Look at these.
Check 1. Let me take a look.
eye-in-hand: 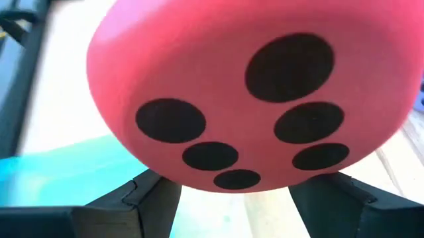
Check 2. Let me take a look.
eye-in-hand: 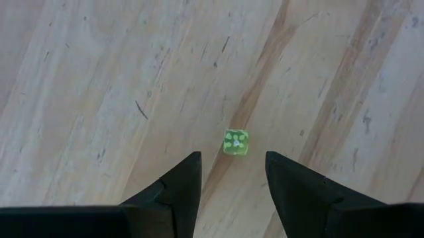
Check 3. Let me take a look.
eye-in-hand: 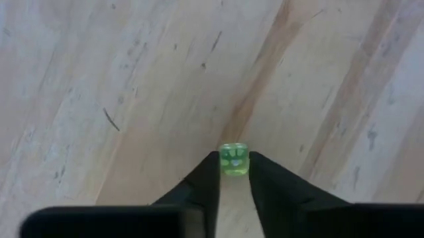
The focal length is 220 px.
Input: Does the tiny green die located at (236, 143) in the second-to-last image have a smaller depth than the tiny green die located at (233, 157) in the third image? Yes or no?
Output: No
